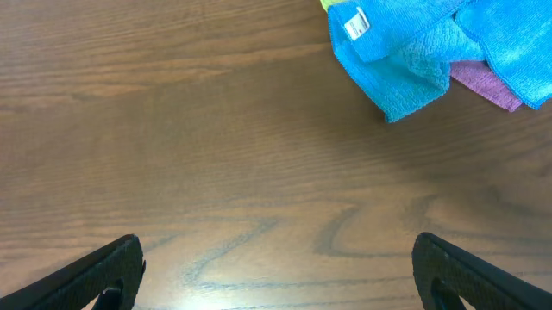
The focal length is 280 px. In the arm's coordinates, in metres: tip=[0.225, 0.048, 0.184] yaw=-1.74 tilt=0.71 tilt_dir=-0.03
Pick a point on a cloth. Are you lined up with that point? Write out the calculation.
Cloth: at (472, 73)
Going straight down, the gripper lands at: (297, 240)
Error right in the picture ≈ 0.189 m
Error up in the picture ≈ 0.170 m
Picture right, in the arm's axes = (cos(yaw), sin(yaw)) = (cos(-1.74), sin(-1.74)) = (-0.168, -0.986)
Picture up, in the arm's axes = (-sin(yaw), cos(yaw)) = (0.986, -0.168)
Move = error right · picture right + error up · picture up = 0.189 · (-0.168, -0.986) + 0.170 · (0.986, -0.168) = (0.136, -0.215) m
Goal = tip + move = (0.225, 0.048) + (0.136, -0.215) = (0.361, -0.167) m
Length of the move = √(0.136² + (-0.215)²) = 0.254 m
Lined up (within 0.02 m)? 0.254 ≥ 0.02, so no
